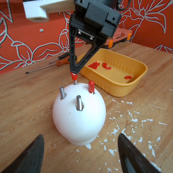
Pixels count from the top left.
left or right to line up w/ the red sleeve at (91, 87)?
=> Right for the red sleeve at (91, 87).
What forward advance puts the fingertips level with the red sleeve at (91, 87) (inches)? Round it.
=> Something like 4 in.
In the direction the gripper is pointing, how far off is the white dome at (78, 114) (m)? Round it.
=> The white dome at (78, 114) is 0.07 m ahead.
